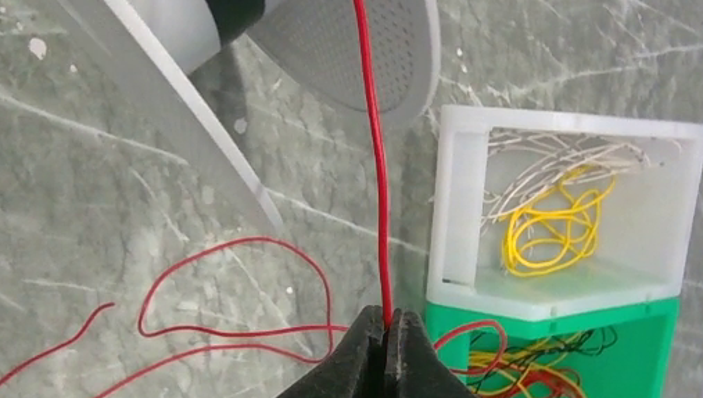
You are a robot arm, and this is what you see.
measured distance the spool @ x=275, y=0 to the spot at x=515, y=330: 0.234 metres
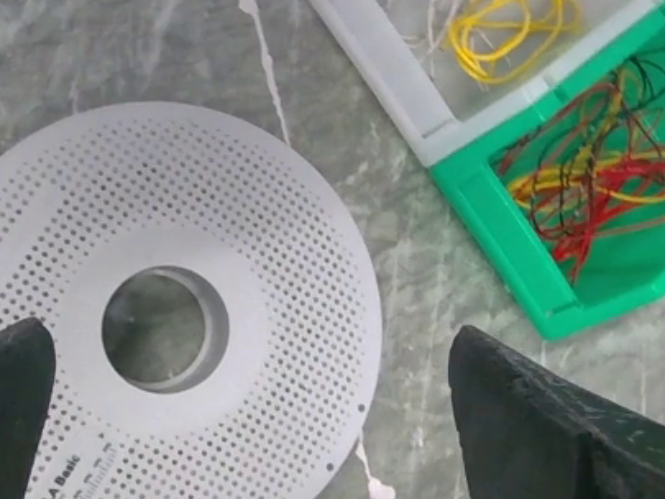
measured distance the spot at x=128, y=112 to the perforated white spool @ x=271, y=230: 0.082 metres
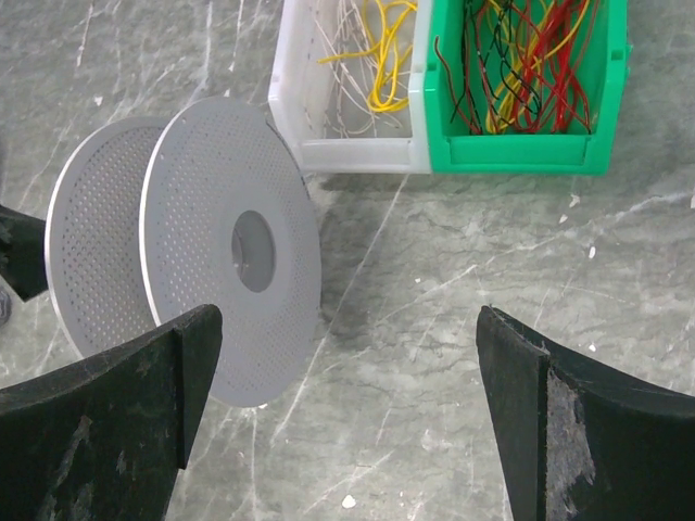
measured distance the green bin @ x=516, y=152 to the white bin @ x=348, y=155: 0.127 metres
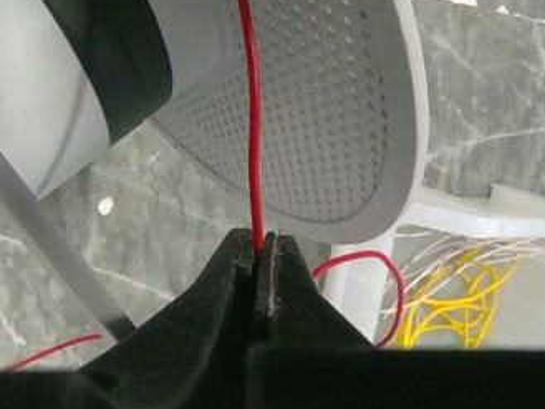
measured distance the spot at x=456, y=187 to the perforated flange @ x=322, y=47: 0.315 metres
